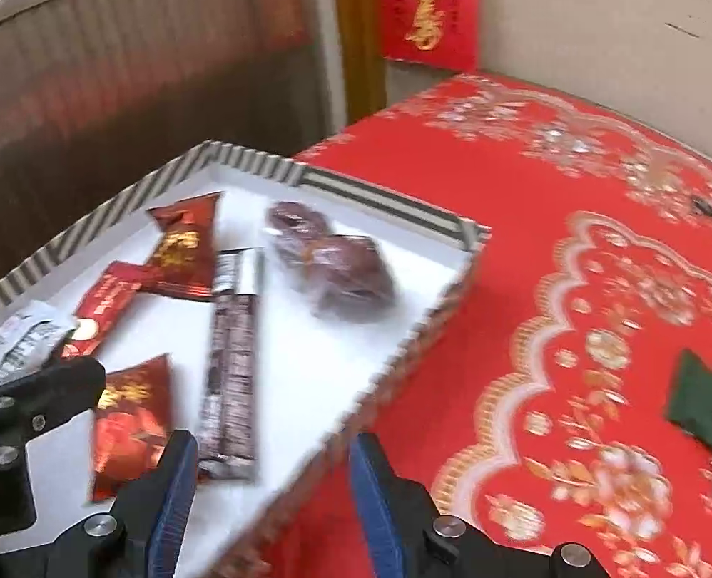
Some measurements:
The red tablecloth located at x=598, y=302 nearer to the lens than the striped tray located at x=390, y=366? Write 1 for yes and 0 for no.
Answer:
0
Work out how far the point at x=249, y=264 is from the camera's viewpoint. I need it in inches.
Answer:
9.8 inches
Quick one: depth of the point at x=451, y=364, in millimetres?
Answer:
211 millimetres
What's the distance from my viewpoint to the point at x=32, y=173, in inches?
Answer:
13.4 inches
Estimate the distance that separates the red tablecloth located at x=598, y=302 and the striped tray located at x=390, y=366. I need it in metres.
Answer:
0.160 metres
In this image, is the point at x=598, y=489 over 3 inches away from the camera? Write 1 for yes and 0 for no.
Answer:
1
